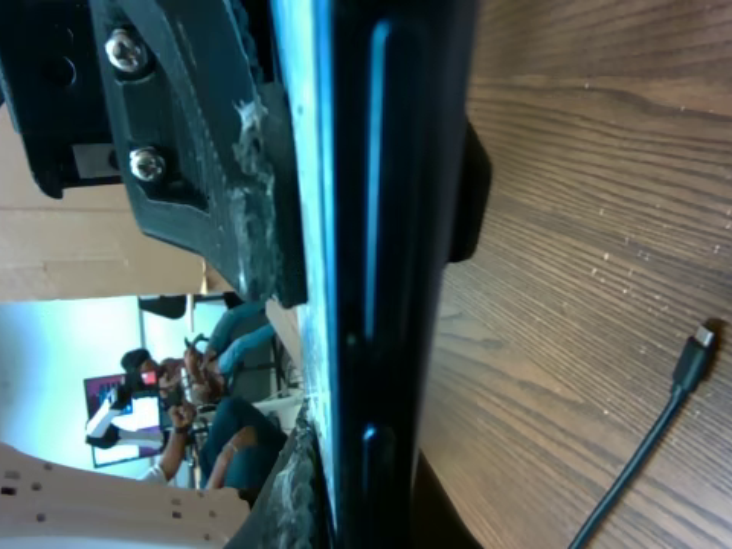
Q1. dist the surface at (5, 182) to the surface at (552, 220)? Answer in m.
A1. Approximately 0.812 m.

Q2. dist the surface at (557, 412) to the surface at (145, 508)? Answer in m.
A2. Approximately 0.284 m.

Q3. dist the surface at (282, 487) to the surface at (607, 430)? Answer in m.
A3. Approximately 0.233 m.

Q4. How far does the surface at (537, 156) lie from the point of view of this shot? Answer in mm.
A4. 285 mm.

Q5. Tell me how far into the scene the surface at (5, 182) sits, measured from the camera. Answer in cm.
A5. It's about 75.2 cm away.

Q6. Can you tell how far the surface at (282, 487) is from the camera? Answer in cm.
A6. Depth: 7.1 cm.

